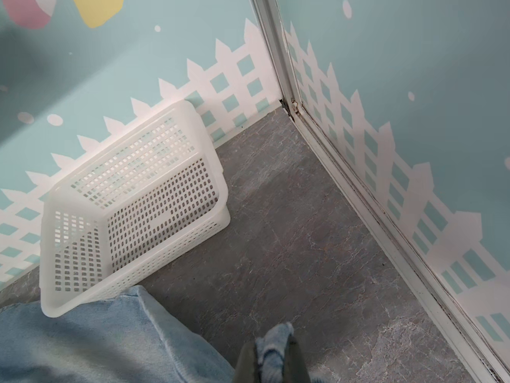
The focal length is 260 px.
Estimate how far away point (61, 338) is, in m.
0.469
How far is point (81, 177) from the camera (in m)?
0.515
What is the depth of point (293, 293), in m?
0.404
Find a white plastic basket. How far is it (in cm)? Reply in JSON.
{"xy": [139, 204], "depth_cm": 57.4}
